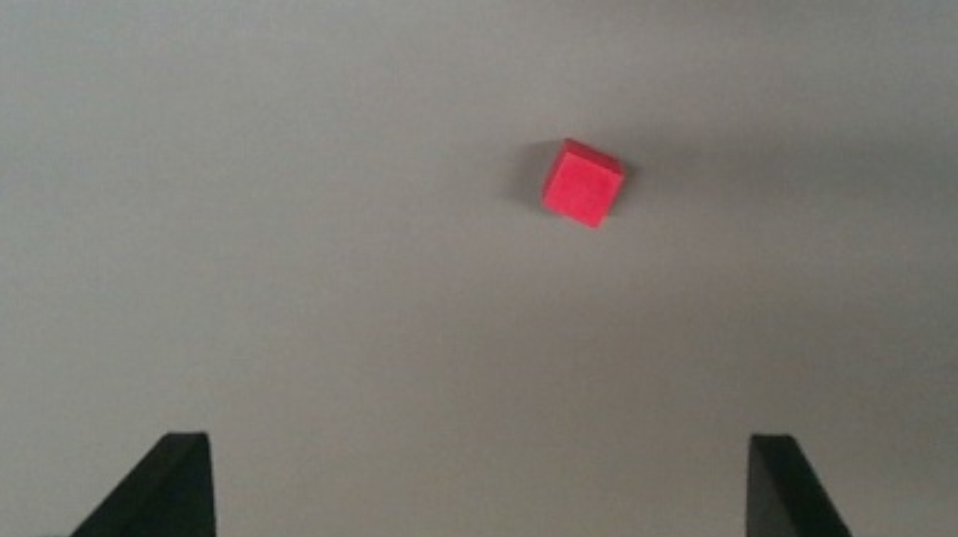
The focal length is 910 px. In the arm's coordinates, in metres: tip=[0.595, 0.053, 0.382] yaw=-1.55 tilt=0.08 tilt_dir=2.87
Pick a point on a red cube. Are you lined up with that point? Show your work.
Red cube: at (581, 184)
Going straight down, the gripper lands at: (538, 147)
Gap right in the picture ≈ 0.024 m
Gap up in the picture ≈ -0.017 m
Picture right, in the arm's axes = (cos(yaw), sin(yaw)) = (cos(-1.55), sin(-1.55)) = (0.021, -1.000)
Picture up, in the arm's axes = (-sin(yaw), cos(yaw)) = (1.000, 0.021)
Move = gap right × picture right + gap up × picture up = 0.024 × (0.021, -1.000) + (-0.017) × (1.000, 0.021) = (-0.016, -0.024) m
Target = tip + move = (0.595, 0.053) + (-0.016, -0.024) = (0.579, 0.029) m
Length of the move = √((-0.016)² + (-0.024)²) = 0.029 m
Lined up (within 0.02 m)? 0.029 ≥ 0.02, so no
